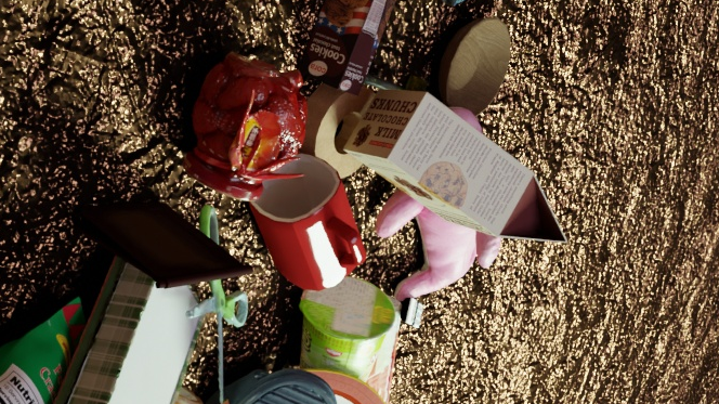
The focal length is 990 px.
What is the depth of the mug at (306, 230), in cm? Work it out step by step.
Opposite edges: (282, 166), (336, 285)
True size: about 11.9 cm
Apparent size = sqrt((336 - 282)^2 + (285 - 166)^2) = 131 px
Depth = focal length * true size / apparent size = 990 * 11.9 / 131 = 89.9 cm
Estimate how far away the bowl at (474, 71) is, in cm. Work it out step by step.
Opposite edges: (490, 17), (460, 107)
True size: about 10.3 cm
Apparent size = sqrt((490 - 460)^2 + (107 - 17)^2) = 95 px
Depth = focal length * true size / apparent size = 990 * 10.3 / 95 = 107.3 cm
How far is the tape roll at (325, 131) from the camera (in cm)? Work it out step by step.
Opposite edges: (352, 93), (340, 178)
True size: about 8.2 cm
Apparent size = sqrt((352 - 340)^2 + (178 - 93)^2) = 86 px
Depth = focal length * true size / apparent size = 990 * 8.2 / 86 = 94.4 cm
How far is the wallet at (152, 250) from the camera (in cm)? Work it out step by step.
Opposite edges: (77, 211), (251, 270)
True size: about 14.1 cm
Apparent size = sqrt((251 - 77)^2 + (270 - 211)^2) = 184 px
Depth = focal length * true size / apparent size = 990 * 14.1 / 184 = 75.9 cm
